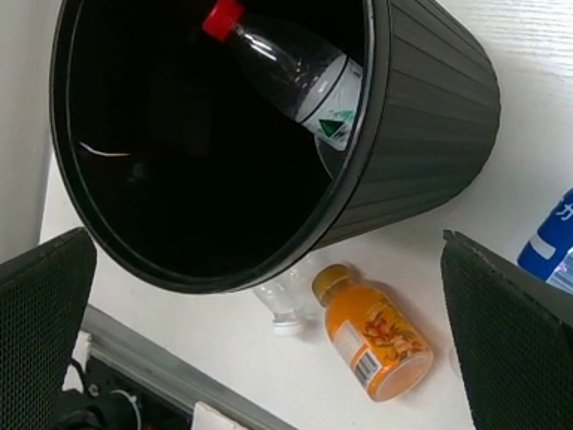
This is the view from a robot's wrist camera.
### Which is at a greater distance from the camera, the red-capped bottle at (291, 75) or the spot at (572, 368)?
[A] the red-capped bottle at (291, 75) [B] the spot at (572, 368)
A

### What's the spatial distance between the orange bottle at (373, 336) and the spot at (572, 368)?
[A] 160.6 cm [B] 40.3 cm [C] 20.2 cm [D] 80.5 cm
B

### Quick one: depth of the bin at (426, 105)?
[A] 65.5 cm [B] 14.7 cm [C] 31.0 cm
C

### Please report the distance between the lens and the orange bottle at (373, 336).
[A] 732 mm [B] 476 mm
B

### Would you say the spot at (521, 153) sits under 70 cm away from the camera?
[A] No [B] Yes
B

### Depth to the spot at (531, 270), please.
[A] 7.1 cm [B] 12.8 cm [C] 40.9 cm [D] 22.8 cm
C

